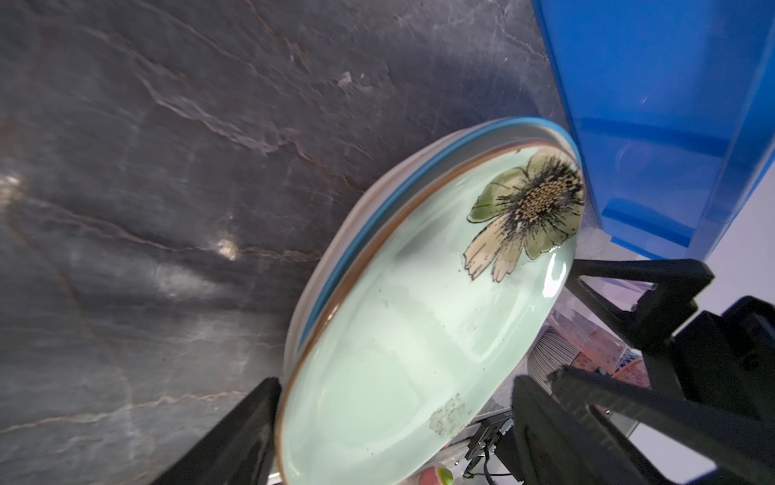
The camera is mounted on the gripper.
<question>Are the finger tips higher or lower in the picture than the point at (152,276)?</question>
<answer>Lower.</answer>
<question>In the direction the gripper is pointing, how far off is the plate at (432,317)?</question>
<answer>6 centimetres forward.</answer>
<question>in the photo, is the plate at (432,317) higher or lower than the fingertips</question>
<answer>Higher.</answer>
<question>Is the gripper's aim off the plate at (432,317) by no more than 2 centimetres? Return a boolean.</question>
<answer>false</answer>
